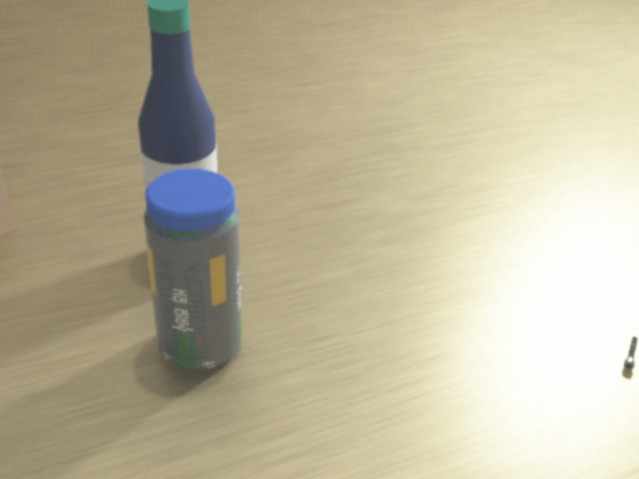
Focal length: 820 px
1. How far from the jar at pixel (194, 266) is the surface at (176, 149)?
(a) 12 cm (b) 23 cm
a
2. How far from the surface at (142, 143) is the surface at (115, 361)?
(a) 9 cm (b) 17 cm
b
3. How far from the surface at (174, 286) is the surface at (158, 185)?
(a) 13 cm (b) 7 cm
b
